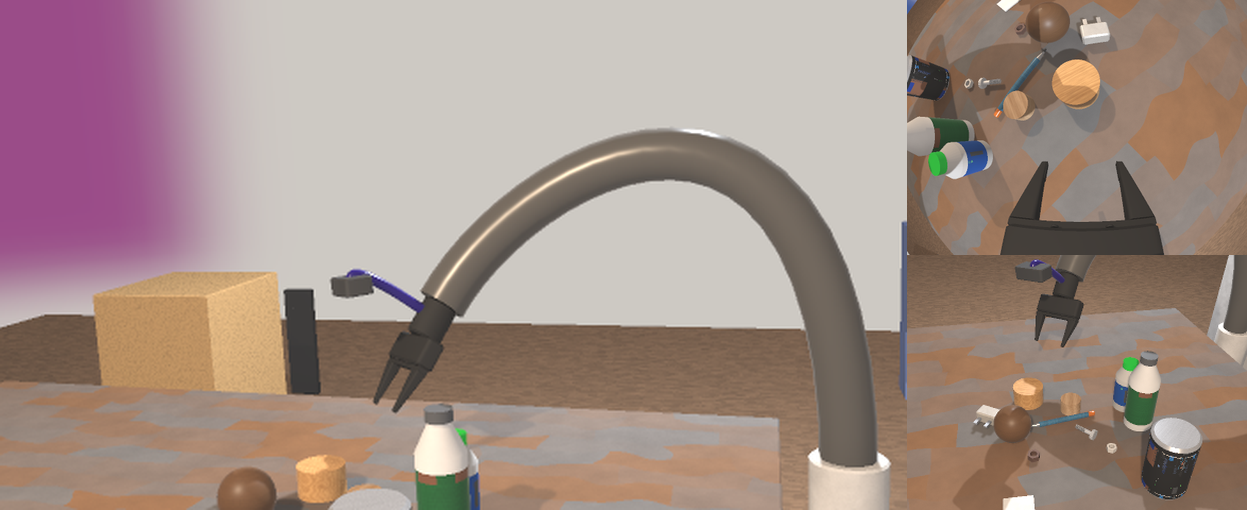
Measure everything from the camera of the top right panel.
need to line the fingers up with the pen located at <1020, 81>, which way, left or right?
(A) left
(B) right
(A) left
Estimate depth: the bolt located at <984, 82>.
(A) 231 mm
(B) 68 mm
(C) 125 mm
(A) 231 mm
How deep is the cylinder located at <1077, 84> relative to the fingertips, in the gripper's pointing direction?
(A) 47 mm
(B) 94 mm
(B) 94 mm
